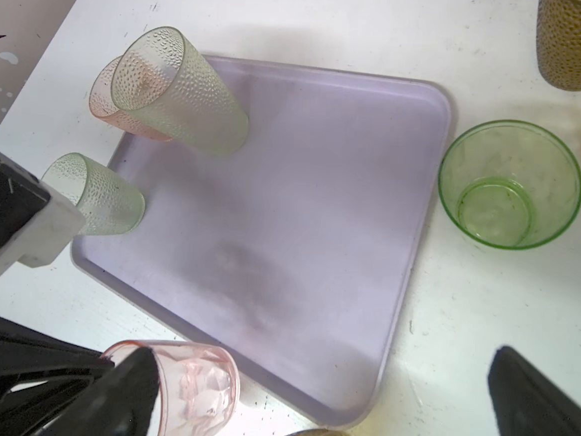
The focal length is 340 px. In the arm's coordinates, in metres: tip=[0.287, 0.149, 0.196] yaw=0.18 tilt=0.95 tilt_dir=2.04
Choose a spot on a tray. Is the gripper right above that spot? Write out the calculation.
Tray: at (314, 197)
Going straight down, the gripper lands at: (410, 344)
Offset right in the image: about -0.076 m
Offset up in the image: about 0.115 m
Image right, in the arm's axes = (cos(yaw), sin(yaw)) = (cos(0.18), sin(0.18)) = (0.984, 0.179)
Image up, in the arm's axes = (-sin(yaw), cos(yaw)) = (-0.179, 0.984)
Move = offset right * image right + offset up * image up = -0.076 * (0.984, 0.179) + 0.115 * (-0.179, 0.984) = (-0.095, 0.100) m
New position = tip + move = (0.287, 0.149) + (-0.095, 0.100) = (0.192, 0.249) m
Length of the move = sqrt((-0.095)^2 + 0.100^2) = 0.138 m
Lined up (within 0.02 m)? 0.138 >= 0.02, so no
